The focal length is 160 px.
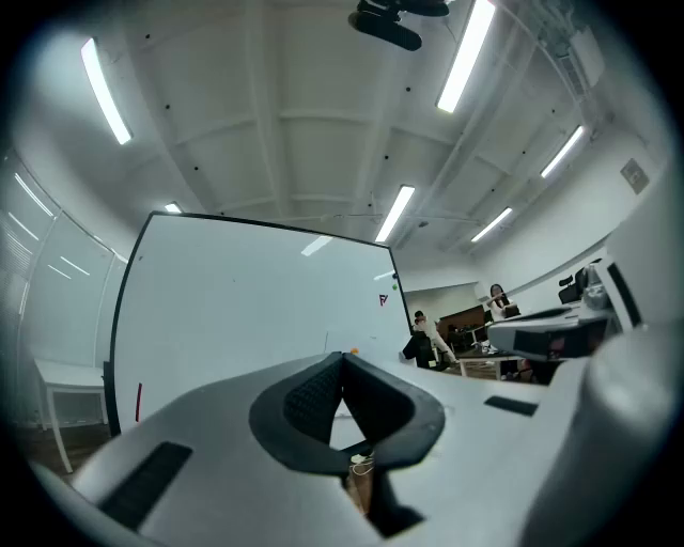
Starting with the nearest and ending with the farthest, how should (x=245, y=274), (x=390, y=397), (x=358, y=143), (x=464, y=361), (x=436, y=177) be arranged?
1. (x=390, y=397)
2. (x=245, y=274)
3. (x=464, y=361)
4. (x=358, y=143)
5. (x=436, y=177)

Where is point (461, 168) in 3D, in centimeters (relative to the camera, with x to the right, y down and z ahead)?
(208.5, -184.5, 214.7)

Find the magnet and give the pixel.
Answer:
(353,352)

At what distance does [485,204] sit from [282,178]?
15.300 feet

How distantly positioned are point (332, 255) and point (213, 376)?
64.2 centimetres

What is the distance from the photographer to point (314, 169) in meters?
2.51

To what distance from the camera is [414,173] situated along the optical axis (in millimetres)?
2655

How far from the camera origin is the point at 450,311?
14.444 ft

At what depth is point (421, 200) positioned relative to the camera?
10.608 ft

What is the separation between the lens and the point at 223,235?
1.763 feet

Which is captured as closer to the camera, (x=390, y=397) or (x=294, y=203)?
(x=390, y=397)

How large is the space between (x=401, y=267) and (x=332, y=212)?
2.52 metres

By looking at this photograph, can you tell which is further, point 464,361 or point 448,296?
point 448,296

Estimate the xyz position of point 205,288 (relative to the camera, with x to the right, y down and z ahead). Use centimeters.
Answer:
(-44.7, 5.2, 43.6)

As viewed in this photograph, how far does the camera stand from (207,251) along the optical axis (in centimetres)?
48.4

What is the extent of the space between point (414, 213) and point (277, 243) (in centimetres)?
374.5

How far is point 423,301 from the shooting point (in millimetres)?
4483

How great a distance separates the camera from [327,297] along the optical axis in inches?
25.15
